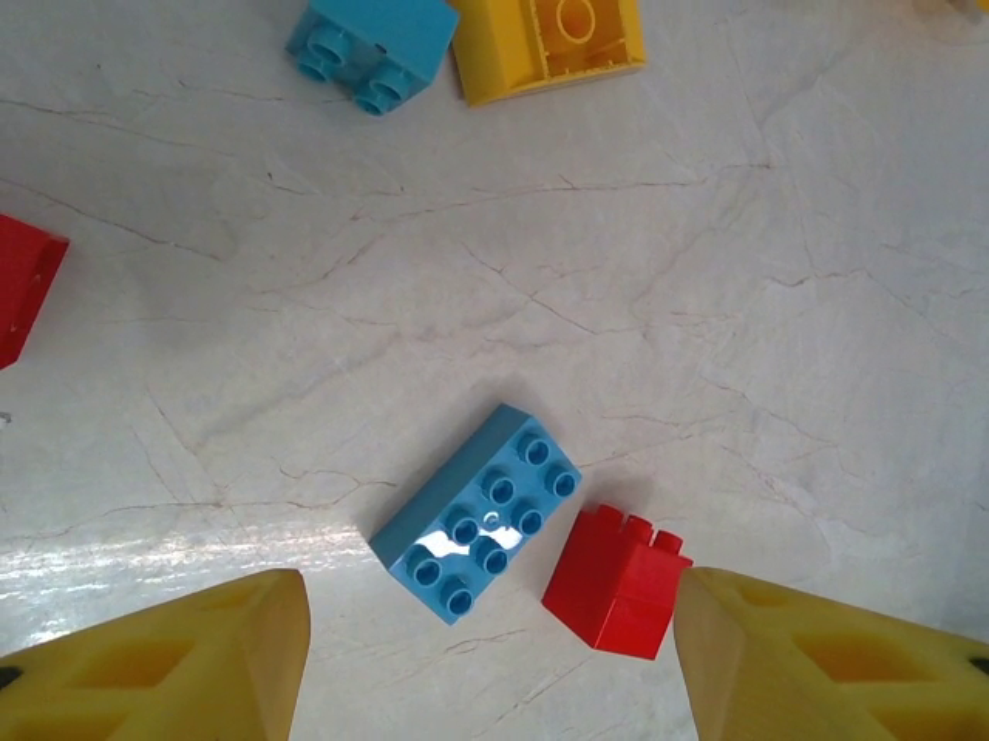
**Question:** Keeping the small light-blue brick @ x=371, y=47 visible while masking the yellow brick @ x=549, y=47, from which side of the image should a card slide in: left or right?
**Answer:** right

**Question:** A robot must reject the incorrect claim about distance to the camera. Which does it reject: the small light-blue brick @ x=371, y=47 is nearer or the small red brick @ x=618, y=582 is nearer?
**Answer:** the small red brick is nearer

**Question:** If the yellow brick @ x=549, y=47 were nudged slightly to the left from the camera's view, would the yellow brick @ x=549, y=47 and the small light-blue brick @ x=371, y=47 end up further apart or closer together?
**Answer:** closer together

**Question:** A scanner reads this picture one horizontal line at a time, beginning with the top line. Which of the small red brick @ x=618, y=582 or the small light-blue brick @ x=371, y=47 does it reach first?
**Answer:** the small light-blue brick

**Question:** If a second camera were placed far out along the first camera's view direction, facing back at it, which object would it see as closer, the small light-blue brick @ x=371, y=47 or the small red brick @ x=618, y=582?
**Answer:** the small red brick

